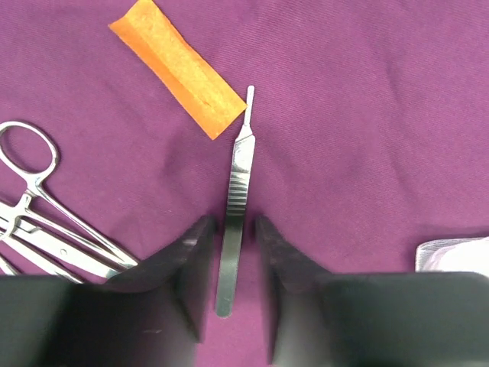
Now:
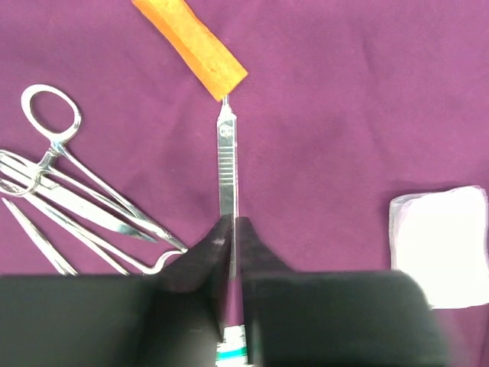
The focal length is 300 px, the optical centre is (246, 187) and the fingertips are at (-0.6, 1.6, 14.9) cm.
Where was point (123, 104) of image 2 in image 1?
[106, 140]
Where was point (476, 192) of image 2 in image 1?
out of view
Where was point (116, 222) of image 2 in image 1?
[103, 267]
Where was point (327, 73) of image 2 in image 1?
[343, 103]
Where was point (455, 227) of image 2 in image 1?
out of view
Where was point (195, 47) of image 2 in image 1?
[185, 76]
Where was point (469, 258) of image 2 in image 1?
out of view
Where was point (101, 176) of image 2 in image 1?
[84, 218]
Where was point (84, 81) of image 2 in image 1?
[60, 115]
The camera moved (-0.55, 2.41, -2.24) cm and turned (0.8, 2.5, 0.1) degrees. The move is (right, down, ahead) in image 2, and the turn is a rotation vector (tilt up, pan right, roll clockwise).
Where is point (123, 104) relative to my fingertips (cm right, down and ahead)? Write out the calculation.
Same point in image 1: (106, 140)
Lens distortion: small
Corrected for the turn = (106, 140) rotated by (-0.8, -2.5, -0.1) degrees = (90, 144)
Shift in y = 144 - 104 = 40 px
Pixels from centre = 144 - 187 = -43 px
Depth = (focal length * move down - pixels from centre * move ahead) / shift = (300 * 2.41 - (-43) * (-2.24)) / 40 = (723 - 96.32) / 40 = 626.68 / 40 = 15.7 cm
Right of the camera = (x - centre x) * depth / focal length = (123 - 246) * 15.7 / 300 = -6.4 cm
Down from the camera = (y - centre y) * depth / focal length = (104 - 187) * 15.7 / 300 = -4.3 cm
From the fingertips = (right, down, depth) - fingertips = (-6.4, -4.3, 15.7) - (-0.6, 1.6, 14.9) = (-5.8, -5.9, 0.8) cm
Between the fingers? no
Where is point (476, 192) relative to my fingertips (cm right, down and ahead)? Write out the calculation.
Same point in image 1: out of view, so can't triangulate
Depth by eye ~ 16.7 cm
Right of the camera ~ 13.0 cm
Down from the camera ~ 0.3 cm
From the fingertips = (right, down, depth) - fingertips = (13.0, 0.3, 16.7) - (-0.6, 1.6, 14.9) = (13.6, -1.3, 1.8) cm
Between the fingers? no
